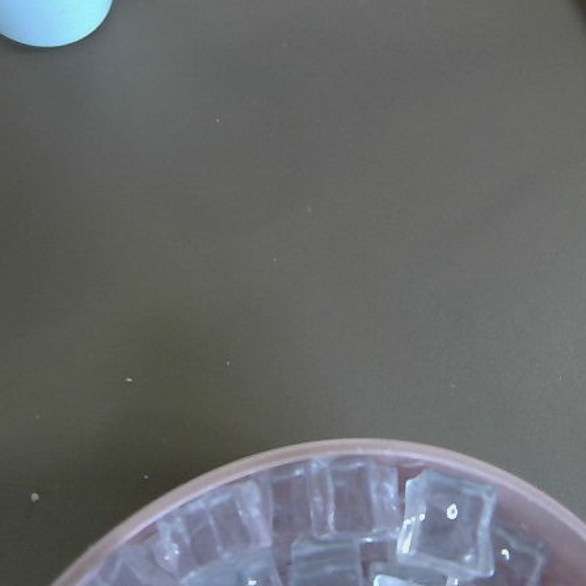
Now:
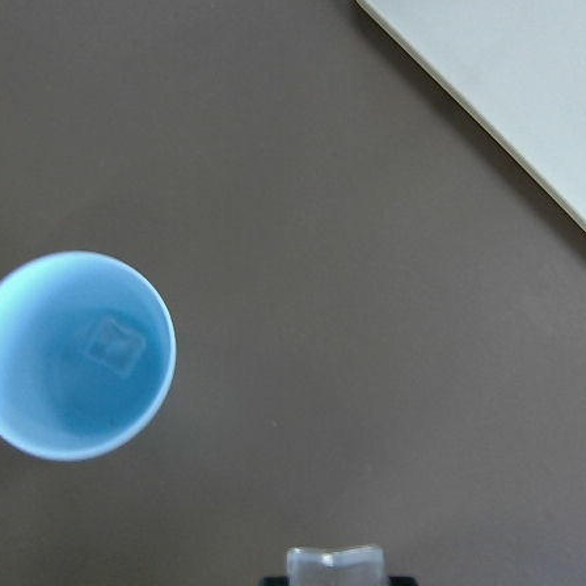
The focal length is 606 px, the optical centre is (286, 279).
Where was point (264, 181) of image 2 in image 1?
out of view
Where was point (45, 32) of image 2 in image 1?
out of view
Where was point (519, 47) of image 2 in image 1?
out of view
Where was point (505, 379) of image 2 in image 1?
[495, 181]
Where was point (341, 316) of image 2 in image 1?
[336, 45]
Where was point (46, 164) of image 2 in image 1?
out of view
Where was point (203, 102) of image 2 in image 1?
out of view
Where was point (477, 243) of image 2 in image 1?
[514, 34]
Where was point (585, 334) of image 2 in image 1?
out of view
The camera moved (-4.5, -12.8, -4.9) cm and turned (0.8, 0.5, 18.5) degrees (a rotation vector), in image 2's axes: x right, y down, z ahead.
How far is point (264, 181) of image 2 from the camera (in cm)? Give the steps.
Same point in image 1: out of view, so can't triangulate
Depth ~ 34.7 cm
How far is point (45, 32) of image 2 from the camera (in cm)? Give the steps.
Same point in image 1: out of view, so can't triangulate
Depth ~ 35.0 cm
